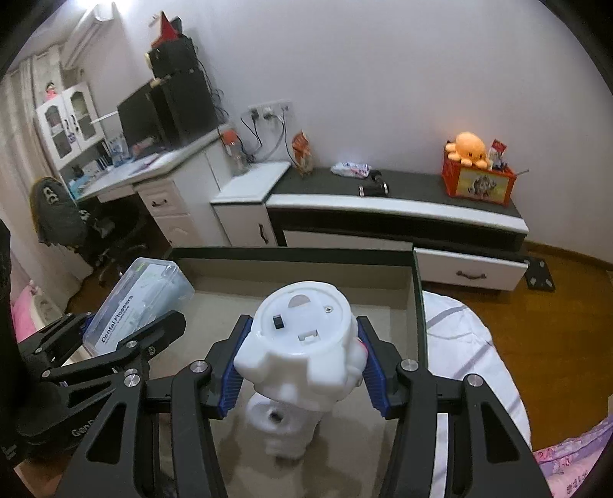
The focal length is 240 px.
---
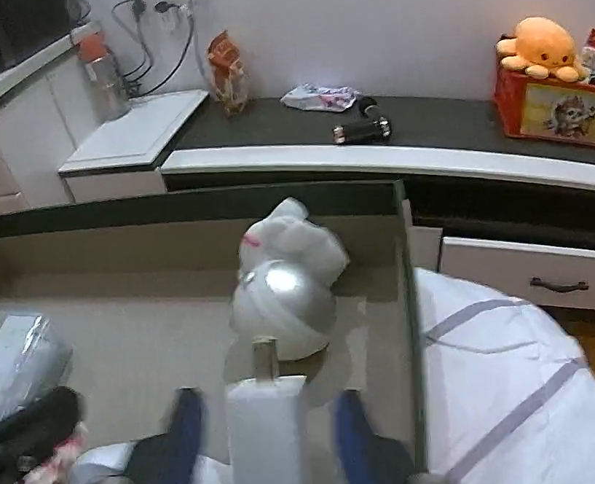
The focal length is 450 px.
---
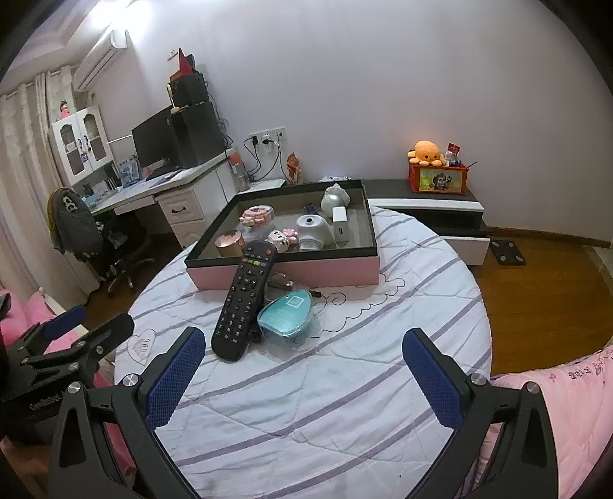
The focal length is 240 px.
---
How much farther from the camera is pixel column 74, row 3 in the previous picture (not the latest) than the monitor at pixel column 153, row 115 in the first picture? 0.278m
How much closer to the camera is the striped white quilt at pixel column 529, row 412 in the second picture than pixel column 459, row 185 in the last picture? 0.857m
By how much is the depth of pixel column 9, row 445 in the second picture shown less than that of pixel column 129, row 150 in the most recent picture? 1.486m
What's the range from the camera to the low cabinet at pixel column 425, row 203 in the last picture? 1.037m
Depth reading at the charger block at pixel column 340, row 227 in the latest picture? 0.363m
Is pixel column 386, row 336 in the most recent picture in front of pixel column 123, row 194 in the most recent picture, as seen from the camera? yes
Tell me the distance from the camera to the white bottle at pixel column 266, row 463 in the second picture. 0.121m
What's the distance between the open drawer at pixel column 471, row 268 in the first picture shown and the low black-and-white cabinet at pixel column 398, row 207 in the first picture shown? 0.425m
